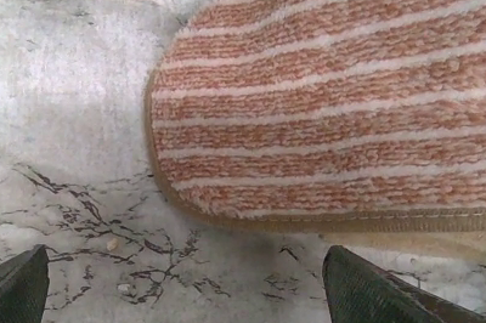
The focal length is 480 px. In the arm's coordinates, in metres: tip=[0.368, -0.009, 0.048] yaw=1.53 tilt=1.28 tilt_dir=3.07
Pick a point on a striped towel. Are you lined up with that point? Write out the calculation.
Striped towel: at (378, 80)
Spot straight below the gripper: (166, 290)
Error right in the image: about 0.063 m
Error up in the image: about 0.056 m
Image right, in the arm's axes = (cos(yaw), sin(yaw)) = (cos(1.53), sin(1.53)) = (0.041, 0.999)
Image up, in the arm's axes = (-sin(yaw), cos(yaw)) = (-0.999, 0.041)
Move = error right * image right + error up * image up = 0.063 * (0.041, 0.999) + 0.056 * (-0.999, 0.041) = (-0.053, 0.065) m
Target = tip + move = (0.368, -0.009) + (-0.053, 0.065) = (0.315, 0.056) m
Length of the move = sqrt((-0.053)^2 + 0.065^2) = 0.084 m
Lined up (within 0.02 m)? 0.084 >= 0.02, so no
